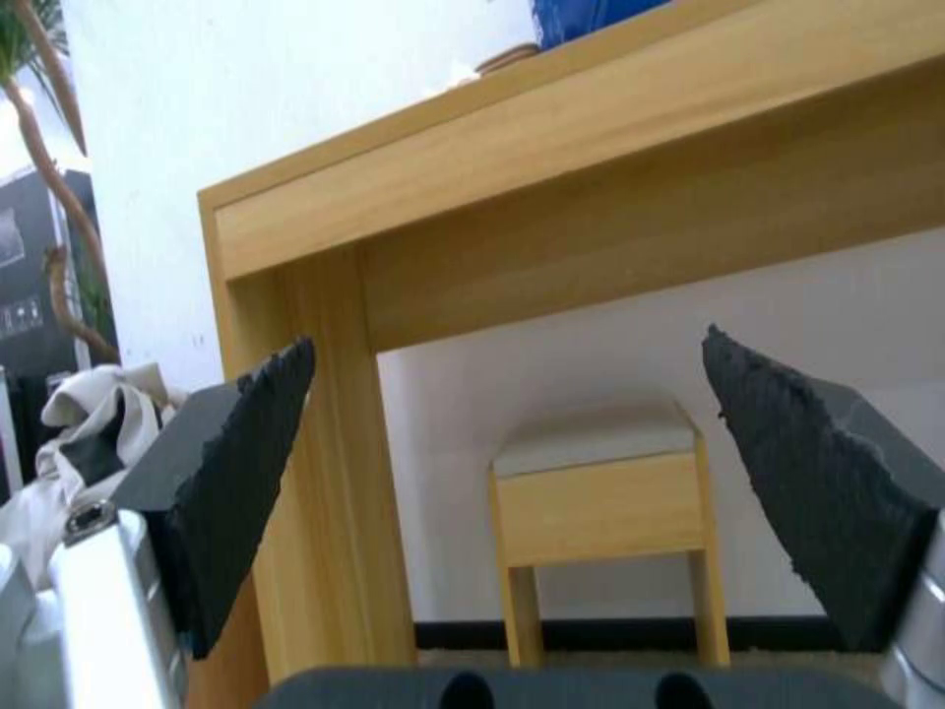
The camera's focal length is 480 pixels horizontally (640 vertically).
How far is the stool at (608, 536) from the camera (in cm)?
72.1
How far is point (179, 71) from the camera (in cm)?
126.5
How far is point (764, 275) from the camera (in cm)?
86.7
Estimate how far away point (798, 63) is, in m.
0.461
